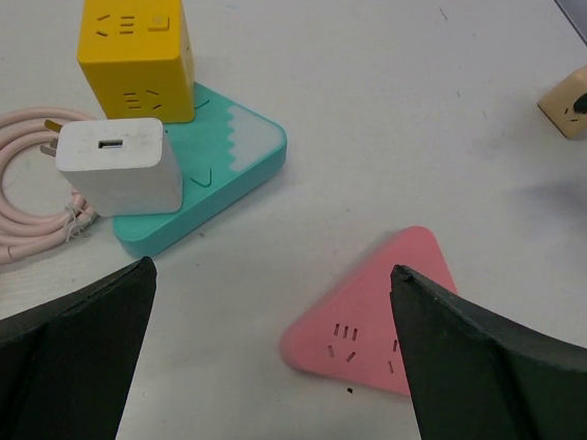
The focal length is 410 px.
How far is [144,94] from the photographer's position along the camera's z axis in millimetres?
258

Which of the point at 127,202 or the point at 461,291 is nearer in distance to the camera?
the point at 127,202

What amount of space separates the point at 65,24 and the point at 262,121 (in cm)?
19.9

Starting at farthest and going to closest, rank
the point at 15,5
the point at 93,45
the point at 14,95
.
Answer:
the point at 15,5
the point at 14,95
the point at 93,45

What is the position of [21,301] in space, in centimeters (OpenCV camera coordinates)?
(-16.5, 5.0, 24.3)

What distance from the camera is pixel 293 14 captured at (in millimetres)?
433

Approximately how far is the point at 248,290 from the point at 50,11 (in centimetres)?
29.1

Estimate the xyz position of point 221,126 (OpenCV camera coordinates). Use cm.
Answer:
(-5.1, -6.7, 29.2)

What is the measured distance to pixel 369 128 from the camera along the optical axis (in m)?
0.393

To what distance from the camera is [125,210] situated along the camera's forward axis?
0.246m

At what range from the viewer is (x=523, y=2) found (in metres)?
0.595

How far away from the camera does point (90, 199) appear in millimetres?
233

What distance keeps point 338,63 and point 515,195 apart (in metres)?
0.225

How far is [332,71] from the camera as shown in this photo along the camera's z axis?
41.2cm

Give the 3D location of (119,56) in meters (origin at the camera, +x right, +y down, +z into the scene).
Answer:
(-0.101, -0.095, 0.234)

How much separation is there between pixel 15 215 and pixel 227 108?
157 millimetres

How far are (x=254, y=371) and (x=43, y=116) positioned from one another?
240 millimetres

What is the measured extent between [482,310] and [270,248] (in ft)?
0.710

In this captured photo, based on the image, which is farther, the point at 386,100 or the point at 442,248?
the point at 386,100

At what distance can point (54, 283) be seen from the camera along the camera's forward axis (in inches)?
9.96

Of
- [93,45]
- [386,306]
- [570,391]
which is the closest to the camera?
[570,391]

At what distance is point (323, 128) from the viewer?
37.5 cm

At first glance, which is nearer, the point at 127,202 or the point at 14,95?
the point at 127,202
